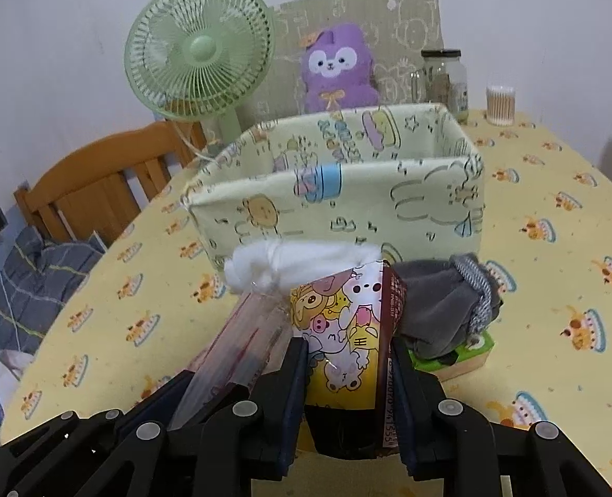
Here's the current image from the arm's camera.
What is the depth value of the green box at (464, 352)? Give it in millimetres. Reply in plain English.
Maybe 150 millimetres.
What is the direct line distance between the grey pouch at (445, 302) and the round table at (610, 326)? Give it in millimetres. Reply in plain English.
Roughly 140 millimetres.
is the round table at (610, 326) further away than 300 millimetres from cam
No.
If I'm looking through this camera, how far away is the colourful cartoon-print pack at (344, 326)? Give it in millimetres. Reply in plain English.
The colourful cartoon-print pack at (344, 326) sits about 110 millimetres away.
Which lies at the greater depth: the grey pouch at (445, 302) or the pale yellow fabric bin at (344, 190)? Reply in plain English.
Probably the pale yellow fabric bin.
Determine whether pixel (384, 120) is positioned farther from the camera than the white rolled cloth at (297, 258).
Yes.
